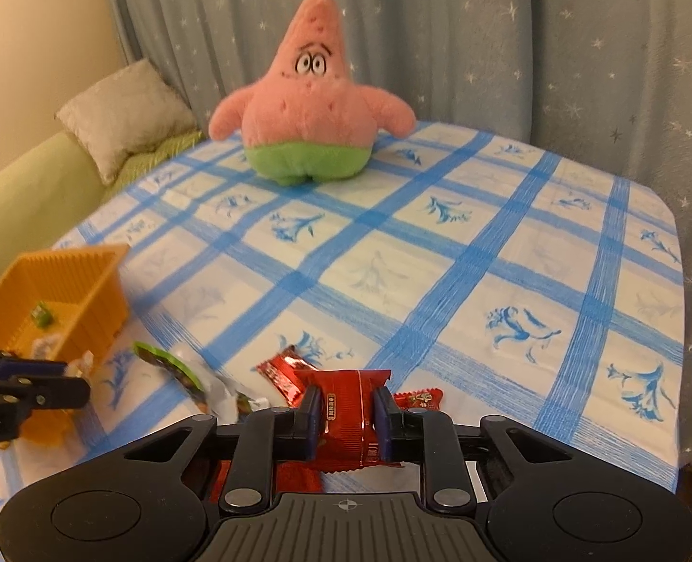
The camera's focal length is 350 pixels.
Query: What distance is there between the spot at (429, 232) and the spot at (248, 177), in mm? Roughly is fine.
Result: Around 290 millimeters
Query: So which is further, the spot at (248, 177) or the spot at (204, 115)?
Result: The spot at (204, 115)
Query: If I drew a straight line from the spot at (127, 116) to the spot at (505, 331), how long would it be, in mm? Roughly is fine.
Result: Around 1327 millimeters
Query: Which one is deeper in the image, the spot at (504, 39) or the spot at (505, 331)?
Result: The spot at (504, 39)
